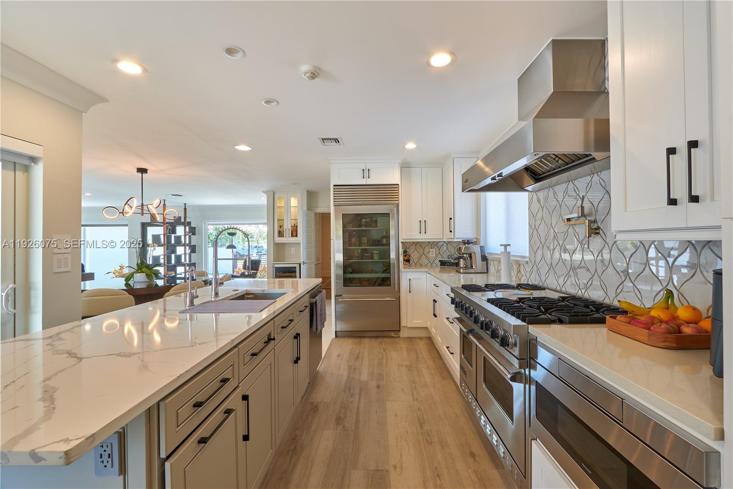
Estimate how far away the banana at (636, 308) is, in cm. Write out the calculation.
Edge pixels: (618, 303), (649, 312)
True size ≈ 15.0 cm
Apparent size = √((649 - 618)² + (312 - 303)²) = 32 px
Focal length ≈ 310 px
Depth = focal length · true size / apparent size = 310 · 15.0 / 32 = 145.3 cm
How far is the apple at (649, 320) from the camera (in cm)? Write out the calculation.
Edge pixels: (640, 318), (661, 321)
True size ≈ 8.4 cm
Apparent size = √((661 - 640)² + (321 - 318)²) = 21 px
Depth = focal length · true size / apparent size = 310 · 8.4 / 21 = 124.0 cm
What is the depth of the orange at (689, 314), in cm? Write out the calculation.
Edge pixels: (675, 314), (702, 314)
True size ≈ 11.0 cm
Apparent size = 702 - 675 = 27 px
Depth = focal length · true size / apparent size = 310 · 11.0 / 27 = 126.3 cm
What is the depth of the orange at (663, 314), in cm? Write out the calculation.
Edge pixels: (650, 312), (674, 317)
True size ≈ 10.7 cm
Apparent size = √((674 - 650)² + (317 - 312)²) = 25 px
Depth = focal length · true size / apparent size = 310 · 10.7 / 25 = 132.7 cm
